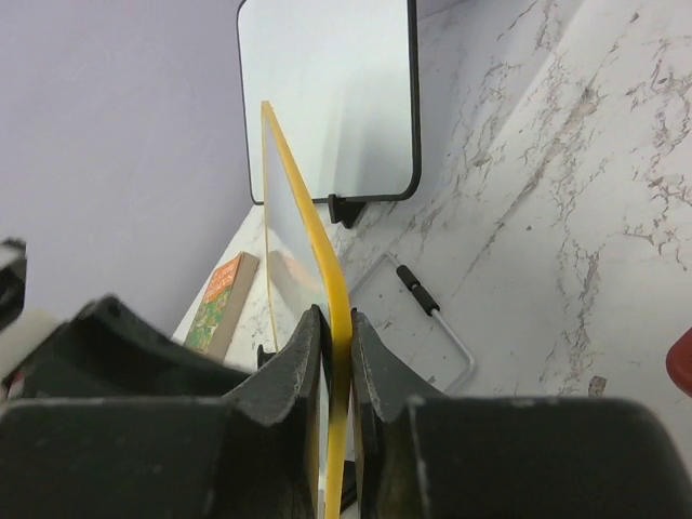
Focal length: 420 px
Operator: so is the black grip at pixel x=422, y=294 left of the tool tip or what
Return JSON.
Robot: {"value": false}
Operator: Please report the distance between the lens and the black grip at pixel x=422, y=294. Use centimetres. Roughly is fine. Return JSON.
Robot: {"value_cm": 31}
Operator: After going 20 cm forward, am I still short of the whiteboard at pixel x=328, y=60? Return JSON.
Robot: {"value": true}
